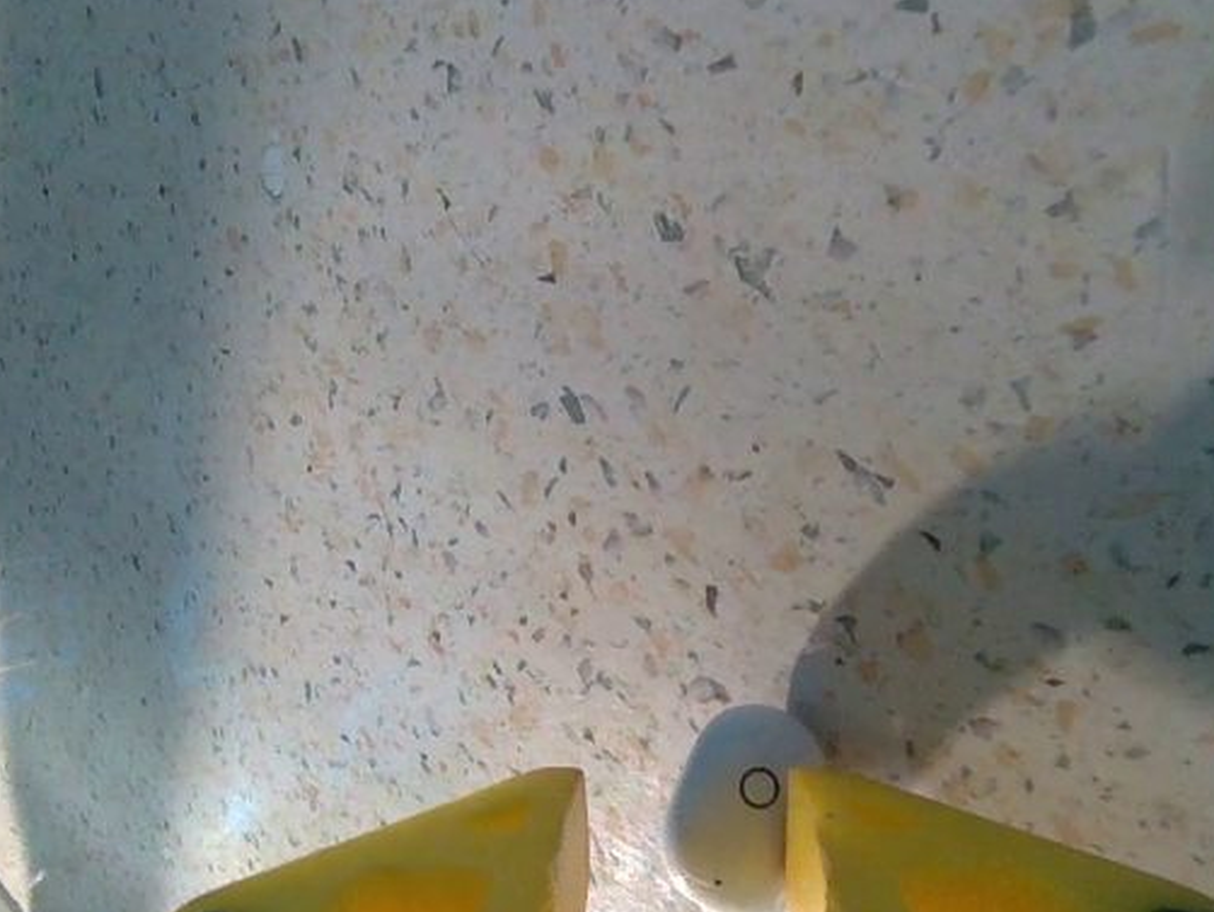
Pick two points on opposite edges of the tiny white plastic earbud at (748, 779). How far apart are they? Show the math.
Real span ≈ 2.2 cm
Edges: (705, 908), (773, 706)
Span in pixels = √((773 - 705)² + (908 - 706)²) = 213 px
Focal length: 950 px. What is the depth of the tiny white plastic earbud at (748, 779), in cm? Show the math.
Depth = focal length × real span / span in pixels = 950 × 2.2 / 213 = 9.8 cm
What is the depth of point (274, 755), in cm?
19.5
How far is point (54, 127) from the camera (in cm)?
20.1
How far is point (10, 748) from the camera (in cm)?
33.2
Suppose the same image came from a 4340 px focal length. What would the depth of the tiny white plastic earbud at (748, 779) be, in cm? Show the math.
Depth = focal length × real span / span in pixels = 4340 × 2.2 / 213 = 44.8 cm
